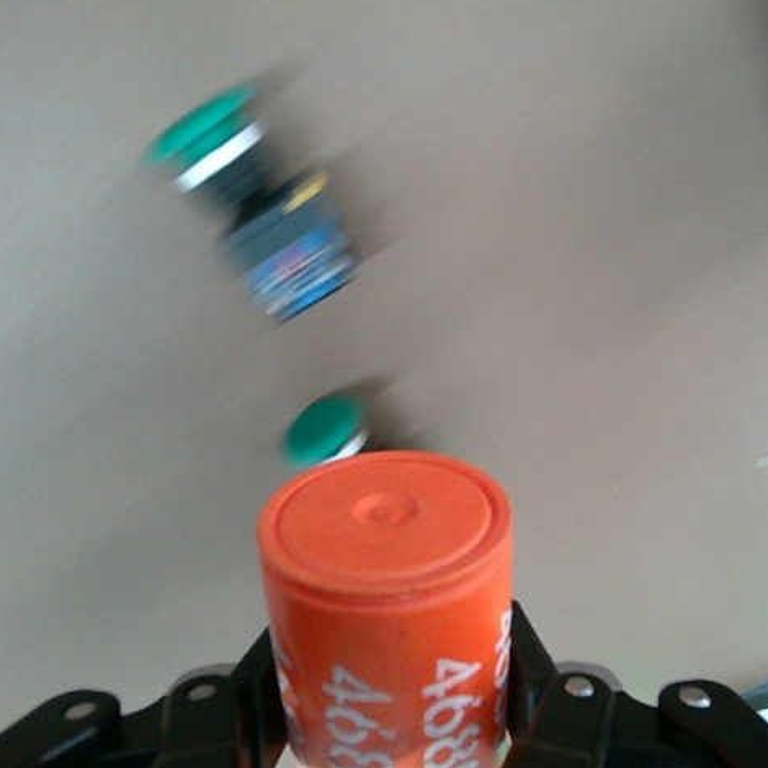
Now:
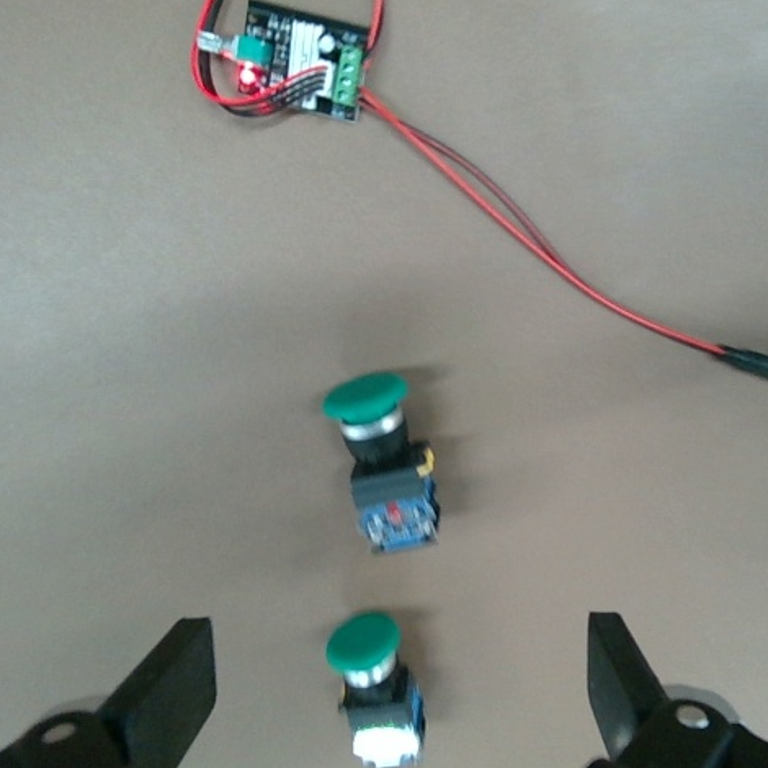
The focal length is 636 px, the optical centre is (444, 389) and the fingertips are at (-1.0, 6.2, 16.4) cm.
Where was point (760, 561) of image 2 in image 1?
[731, 204]
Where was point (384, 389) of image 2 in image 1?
[212, 106]
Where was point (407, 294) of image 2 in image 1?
out of view
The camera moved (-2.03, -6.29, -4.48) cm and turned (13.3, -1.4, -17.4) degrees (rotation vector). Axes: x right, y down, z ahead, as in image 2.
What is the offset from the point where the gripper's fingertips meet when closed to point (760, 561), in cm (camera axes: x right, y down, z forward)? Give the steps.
In image 1: (731, 204)
Lens distortion: small
With the camera's turn undone = (731, 204) rotated by (-13.3, 1.4, 17.4) degrees = (763, 447)
Shift in y = 447 - 561 = -114 px
Pixels from centre = 447 - 389 = 58 px
Depth = (focal length * move down - pixels from centre * move ahead) / shift = (636 * (-6.29) - 58 * (-4.48)) / (-114) = (-4000.44 - (-259.84)) / (-114) = -3740.6 / (-114) = 32.8 cm
Right of the camera ~ 16.5 cm
Down from the camera ~ 9.0 cm
Offset = (right, down, depth) - fingertips = (16.5, 9.0, 32.8) - (-1.0, 6.2, 16.4) = (17.5, 2.8, 16.4) cm
Between the fingers? no
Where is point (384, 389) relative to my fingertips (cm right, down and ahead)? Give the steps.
In image 1: (212, 106)
Lens distortion: small
With the camera's turn undone = (212, 106) rotated by (-13.3, 1.4, 17.4) degrees = (313, 220)
Shift in y = 220 - 389 = -169 px
Pixels from centre = 220 - 389 = -169 px
Depth = (focal length * move down - pixels from centre * move ahead) / shift = (636 * (-6.29) - (-169) * (-4.48)) / (-169) = (-4000.44 - 757.12) / (-169) = -4757.56 / (-169) = 28.2 cm
Right of the camera = (x - centre x) * depth / focal length = (384 - 444) * 28.2 / 636 = -2.7 cm
Down from the camera = (y - centre y) * depth / focal length = (389 - 389) * 28.2 / 636 = 0.0 cm
Offset = (right, down, depth) - fingertips = (-2.7, 0.0, 28.2) - (-1.0, 6.2, 16.4) = (-1.7, -6.2, 11.8) cm
Between the fingers? no
